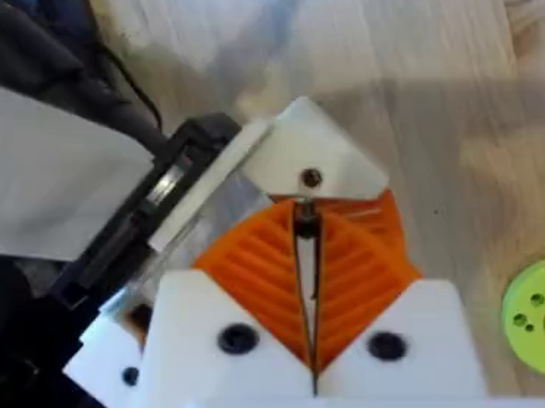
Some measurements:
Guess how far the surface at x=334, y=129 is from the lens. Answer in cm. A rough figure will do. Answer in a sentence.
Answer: Measured from the camera, the surface at x=334, y=129 is 22cm away.
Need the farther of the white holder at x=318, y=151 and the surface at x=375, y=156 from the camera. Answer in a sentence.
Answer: Of the white holder at x=318, y=151 and the surface at x=375, y=156, the more remote from the camera is the surface at x=375, y=156.
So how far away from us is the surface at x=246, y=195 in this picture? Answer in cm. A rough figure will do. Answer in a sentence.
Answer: The surface at x=246, y=195 sits 42cm from the camera.
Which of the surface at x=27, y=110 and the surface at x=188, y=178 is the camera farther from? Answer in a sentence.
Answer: In this photo, of the surface at x=27, y=110 and the surface at x=188, y=178, the more distant one is the surface at x=188, y=178.
